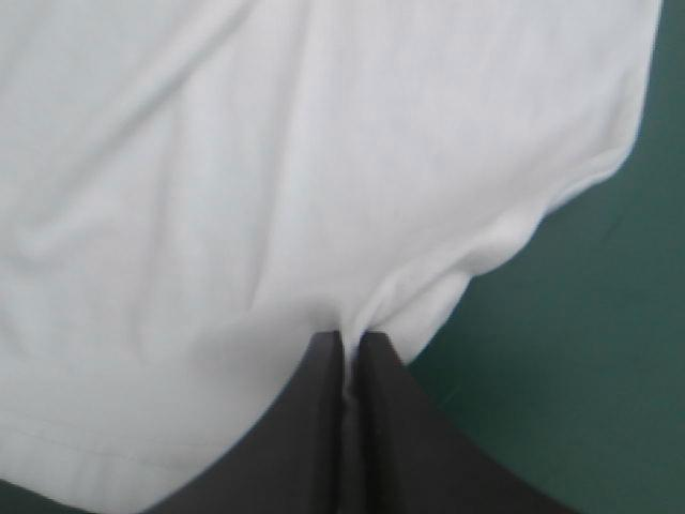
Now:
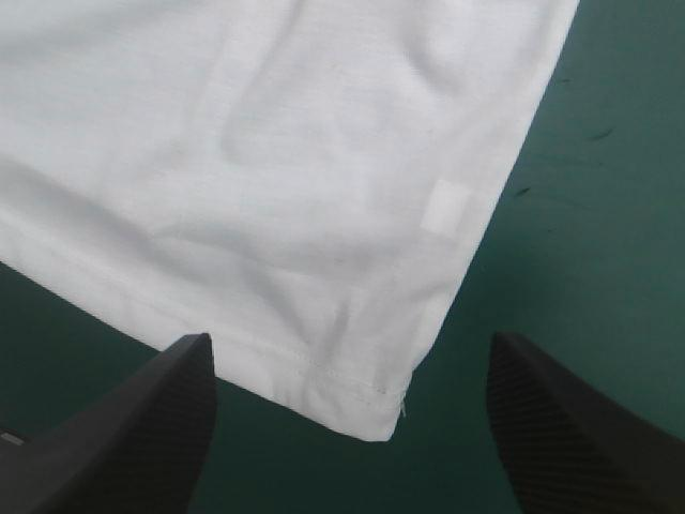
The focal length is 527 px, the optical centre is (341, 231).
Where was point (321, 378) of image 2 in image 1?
out of view
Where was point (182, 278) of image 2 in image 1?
out of view
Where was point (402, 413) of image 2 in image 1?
out of view
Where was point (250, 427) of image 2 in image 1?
out of view
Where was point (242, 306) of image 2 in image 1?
out of view
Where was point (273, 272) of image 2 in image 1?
out of view
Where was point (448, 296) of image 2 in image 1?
out of view
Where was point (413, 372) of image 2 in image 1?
out of view
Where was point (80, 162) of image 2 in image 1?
out of view
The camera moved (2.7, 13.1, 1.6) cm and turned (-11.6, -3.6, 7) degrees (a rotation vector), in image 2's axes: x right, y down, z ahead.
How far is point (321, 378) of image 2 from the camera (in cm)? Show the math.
Same point in image 1: out of view, so can't triangulate
Depth ≈ 21.5 cm
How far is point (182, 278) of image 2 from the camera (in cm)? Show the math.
Same point in image 1: out of view, so can't triangulate
Depth ≈ 22.3 cm
